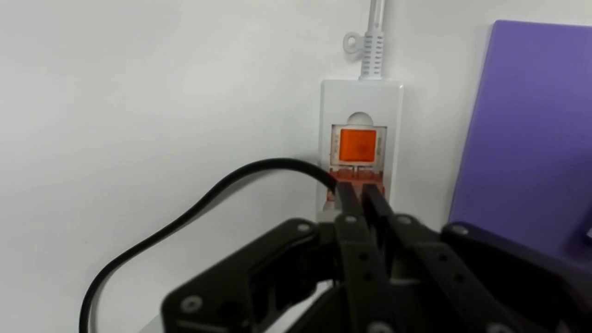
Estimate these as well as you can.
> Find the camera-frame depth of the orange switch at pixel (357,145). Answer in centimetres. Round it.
approximately 21 centimeters
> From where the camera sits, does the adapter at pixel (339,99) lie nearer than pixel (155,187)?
yes
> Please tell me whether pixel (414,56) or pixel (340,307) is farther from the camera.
pixel (414,56)
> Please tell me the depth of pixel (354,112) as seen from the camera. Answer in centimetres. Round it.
approximately 21 centimeters
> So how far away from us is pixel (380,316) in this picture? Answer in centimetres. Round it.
approximately 7 centimeters
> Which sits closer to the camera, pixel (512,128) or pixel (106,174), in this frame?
pixel (512,128)
